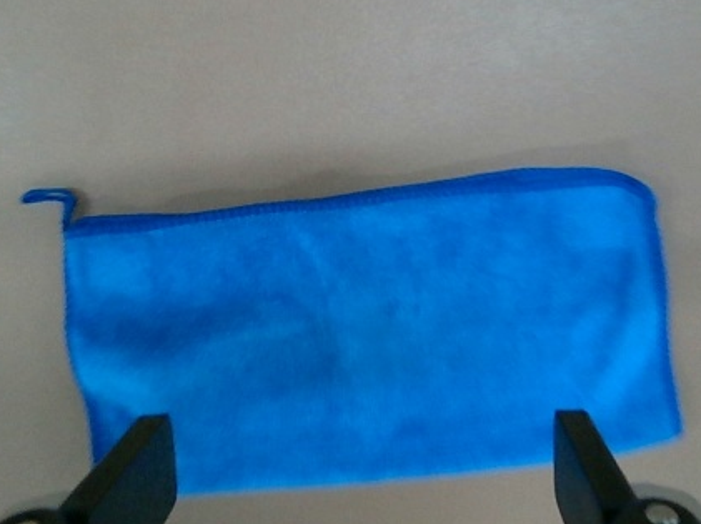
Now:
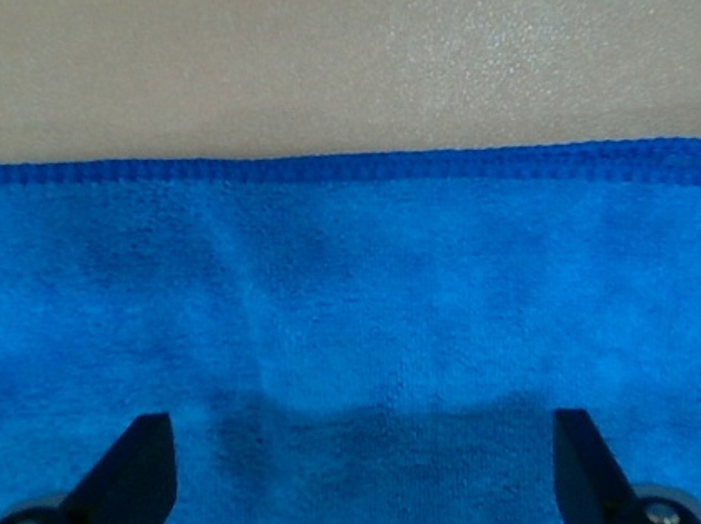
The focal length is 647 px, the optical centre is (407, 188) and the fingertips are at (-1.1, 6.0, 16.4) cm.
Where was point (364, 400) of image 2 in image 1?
[380, 310]
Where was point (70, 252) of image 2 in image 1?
[231, 252]
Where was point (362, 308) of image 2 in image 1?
[375, 266]
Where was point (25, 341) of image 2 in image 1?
[214, 297]
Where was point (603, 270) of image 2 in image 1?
[492, 237]
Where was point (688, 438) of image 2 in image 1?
[544, 315]
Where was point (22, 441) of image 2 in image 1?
[219, 343]
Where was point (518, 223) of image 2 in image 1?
[448, 218]
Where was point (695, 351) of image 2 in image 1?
[543, 273]
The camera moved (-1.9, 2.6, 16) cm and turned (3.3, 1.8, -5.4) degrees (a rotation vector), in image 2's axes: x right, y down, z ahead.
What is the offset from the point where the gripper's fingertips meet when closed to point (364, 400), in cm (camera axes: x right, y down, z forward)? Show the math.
Match in image 1: (380, 310)
Lens distortion: small
Corrected for the turn = (380, 310) rotated by (-3.3, -1.8, 5.4) degrees = (346, 345)
Disparity in y = 345 - 400 = -55 px
Pixels from centre = 345 - 188 = 157 px
Depth = (focal length × move down - pixels from centre × move ahead) / disparity = (647 × 2.6 - 157 × 16) / (-55) = (1682.2 - 2512) / (-55) = -829.8 / (-55) = 15.1 cm
Right of the camera = (x - centre x) × depth / focal length = (364 - 407) × 15.1 / 647 = -1.0 cm
Down from the camera = (y - centre y) × depth / focal length = (400 - 188) × 15.1 / 647 = 4.9 cm
From the fingertips = (right, down, depth) - fingertips = (-1.0, 4.9, 15.1) - (-1.1, 6.0, 16.4) = (0.1, -1.1, -1.3) cm
Between the fingers? maybe
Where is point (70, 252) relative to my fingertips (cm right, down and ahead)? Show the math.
Match in image 1: (231, 252)
Lens distortion: small
Corrected for the turn = (231, 252) rotated by (-3.3, -1.8, 5.4) degrees = (201, 272)
Disparity in x = 201 - 70 = 131 px
Pixels from centre = 201 - 407 = -206 px
Depth = (focal length × move right - pixels from centre × move ahead) / disparity = (647 × (-1.9) - (-206) × 16) / 131 = (-1229.3 - (-3296)) / 131 = 2066.7 / 131 = 15.8 cm
Right of the camera = (x - centre x) × depth / focal length = (70 - 407) × 15.8 / 647 = -8.2 cm
Down from the camera = (y - centre y) × depth / focal length = (252 - 188) × 15.8 / 647 = 1.6 cm
From the fingertips = (right, down, depth) - fingertips = (-8.2, 1.6, 15.8) - (-1.1, 6.0, 16.4) = (-7.1, -4.4, -0.6) cm
Between the fingers? no
